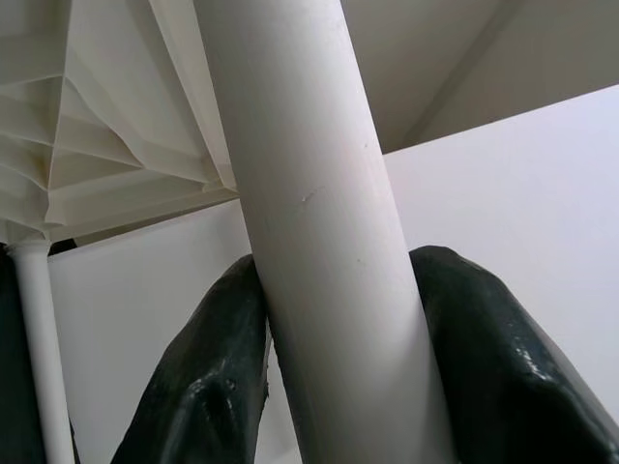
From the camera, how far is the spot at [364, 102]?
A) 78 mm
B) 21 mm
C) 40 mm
A
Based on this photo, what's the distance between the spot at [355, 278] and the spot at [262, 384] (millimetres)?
26 mm.
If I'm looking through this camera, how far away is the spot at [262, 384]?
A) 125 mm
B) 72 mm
B
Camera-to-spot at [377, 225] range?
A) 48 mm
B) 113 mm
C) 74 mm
C
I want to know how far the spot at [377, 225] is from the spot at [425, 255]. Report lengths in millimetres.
12 mm.
